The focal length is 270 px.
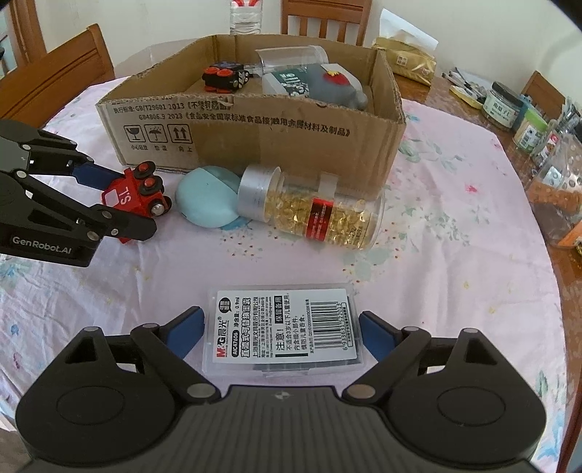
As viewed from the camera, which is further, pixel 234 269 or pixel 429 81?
pixel 429 81

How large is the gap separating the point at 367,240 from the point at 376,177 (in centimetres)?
5.0

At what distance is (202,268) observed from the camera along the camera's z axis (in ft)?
0.58

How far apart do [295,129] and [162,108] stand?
0.10 m

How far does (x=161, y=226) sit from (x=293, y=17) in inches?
47.46

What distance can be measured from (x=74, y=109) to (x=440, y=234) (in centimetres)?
56.5

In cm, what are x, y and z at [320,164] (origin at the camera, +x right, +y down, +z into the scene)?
(2.8, -6.1, 18.8)

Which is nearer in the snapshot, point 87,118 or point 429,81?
point 87,118

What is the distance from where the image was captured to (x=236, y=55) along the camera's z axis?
1.080ft

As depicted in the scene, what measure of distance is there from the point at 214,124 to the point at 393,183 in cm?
16.2

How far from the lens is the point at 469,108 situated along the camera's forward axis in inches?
14.62

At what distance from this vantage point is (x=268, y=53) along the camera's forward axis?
0.870 ft

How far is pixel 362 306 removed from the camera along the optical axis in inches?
6.55

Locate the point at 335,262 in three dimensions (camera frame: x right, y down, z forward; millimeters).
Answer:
(37, 9, 184)

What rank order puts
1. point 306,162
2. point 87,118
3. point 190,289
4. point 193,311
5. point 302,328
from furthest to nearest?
point 87,118, point 306,162, point 190,289, point 302,328, point 193,311

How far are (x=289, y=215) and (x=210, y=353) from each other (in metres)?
0.10

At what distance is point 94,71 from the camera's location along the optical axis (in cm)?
42.4

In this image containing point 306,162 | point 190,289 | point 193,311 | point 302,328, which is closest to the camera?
point 193,311

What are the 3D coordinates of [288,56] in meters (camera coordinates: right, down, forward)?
(0.009, -0.237, 0.273)

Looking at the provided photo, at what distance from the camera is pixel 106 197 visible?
0.17 metres

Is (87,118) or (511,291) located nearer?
(511,291)

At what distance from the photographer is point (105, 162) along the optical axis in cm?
23.5

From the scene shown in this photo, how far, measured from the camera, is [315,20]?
0.86 m
